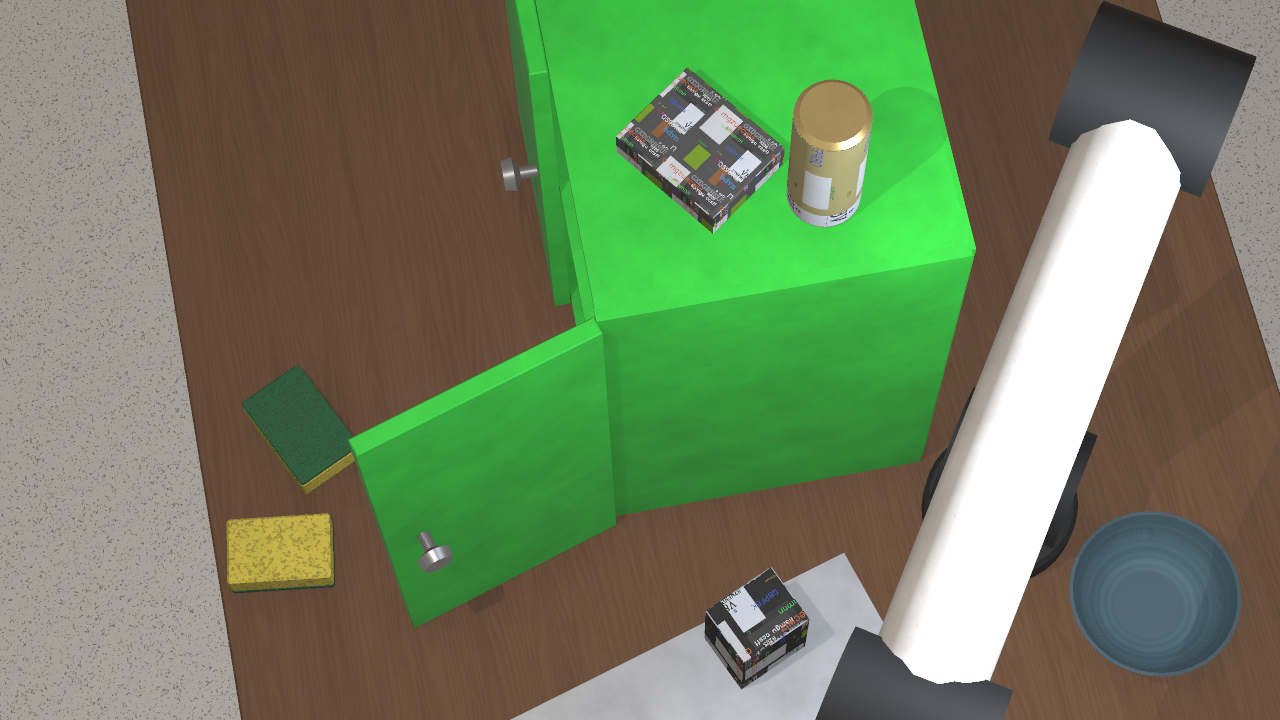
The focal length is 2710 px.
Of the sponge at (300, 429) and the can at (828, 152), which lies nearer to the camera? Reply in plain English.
It's the can.
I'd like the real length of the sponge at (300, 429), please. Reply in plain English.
0.3 feet, roughly.
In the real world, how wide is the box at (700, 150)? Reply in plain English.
Somewhere near 0.3 feet.
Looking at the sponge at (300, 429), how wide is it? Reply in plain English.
I'd put it at 0.2 feet.
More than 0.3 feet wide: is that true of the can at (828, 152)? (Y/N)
N
